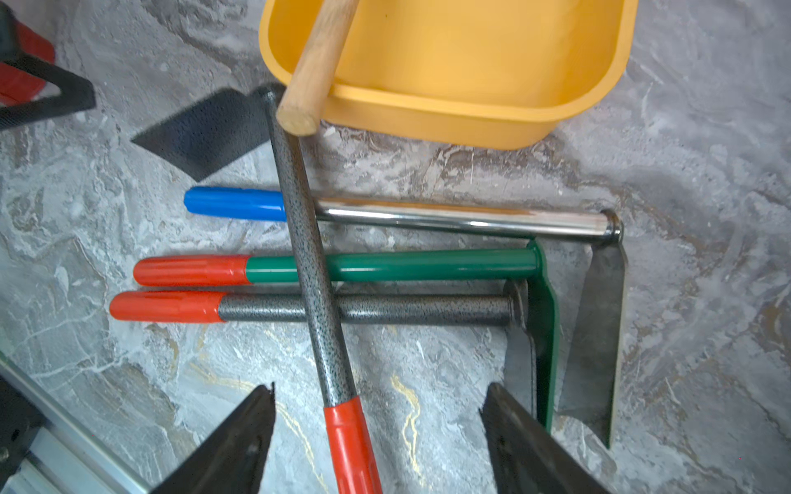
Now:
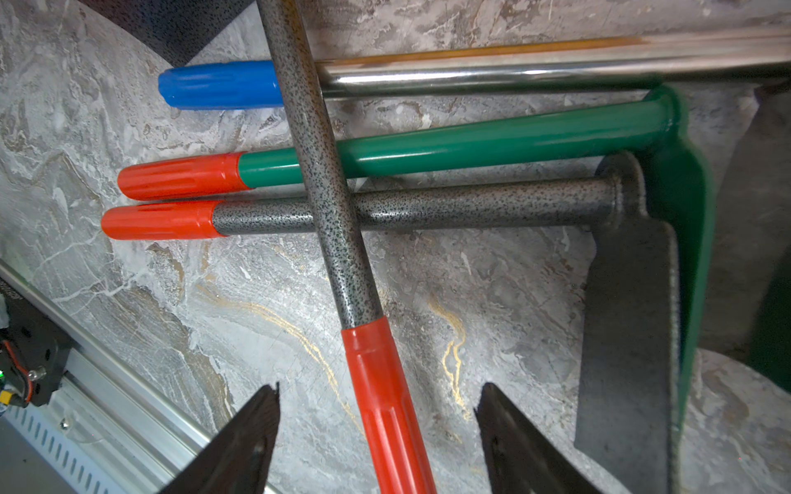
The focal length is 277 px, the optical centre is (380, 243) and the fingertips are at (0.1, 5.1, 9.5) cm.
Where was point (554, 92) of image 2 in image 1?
[474, 234]
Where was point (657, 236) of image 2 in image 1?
[527, 344]
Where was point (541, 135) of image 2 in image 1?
[466, 264]
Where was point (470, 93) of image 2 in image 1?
[421, 228]
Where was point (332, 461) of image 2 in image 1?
out of view
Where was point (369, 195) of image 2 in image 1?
[348, 298]
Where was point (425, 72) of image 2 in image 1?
[391, 213]
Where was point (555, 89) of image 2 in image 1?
[475, 233]
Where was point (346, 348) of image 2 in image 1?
[326, 423]
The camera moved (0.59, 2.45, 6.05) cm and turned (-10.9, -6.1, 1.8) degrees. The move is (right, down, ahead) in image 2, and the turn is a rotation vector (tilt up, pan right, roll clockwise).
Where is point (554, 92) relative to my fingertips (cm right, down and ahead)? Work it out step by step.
In image 1: (474, 234)
Lens distortion: small, but non-square pixels can throw off triangulation
Estimated depth ≈ 14.9 cm
Right of the camera ≈ 9.4 cm
Down from the camera ≈ -7.6 cm
Offset = (right, down, depth) − fingertips = (9.4, -7.6, 14.9) − (0.1, 5.1, 9.5) = (9.3, -12.7, 5.4) cm
Would closing now pinch that exact spot? no
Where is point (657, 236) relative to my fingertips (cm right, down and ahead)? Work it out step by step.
In image 1: (527, 344)
Lens distortion: small
Corrected for the turn = (527, 344) rotated by (10.9, 6.1, -1.8) degrees = (561, 287)
Shift in x = 561 − 657 = -96 px
Pixels from centre = 561 − 380 = 181 px
Depth = (focal length × move right − pixels from centre × move ahead) ÷ shift = (277 × 0.59 − 181 × 6.05) ÷ (-96) = (163.43 − 1095.05) ÷ (-96) = -931.62 ÷ (-96) = 9.7 cm
Right of the camera = (x − centre x) × depth ÷ focal length = (657 − 380) × 9.7 ÷ 277 = 9.7 cm
Down from the camera = (y − centre y) × depth ÷ focal length = (236 − 243) × 9.7 ÷ 277 = -0.2 cm
Offset = (right, down, depth) − fingertips = (9.7, -0.2, 9.7) − (0.1, 5.1, 9.5) = (9.6, -5.3, 0.2) cm
Would closing now pinch that exact spot? no
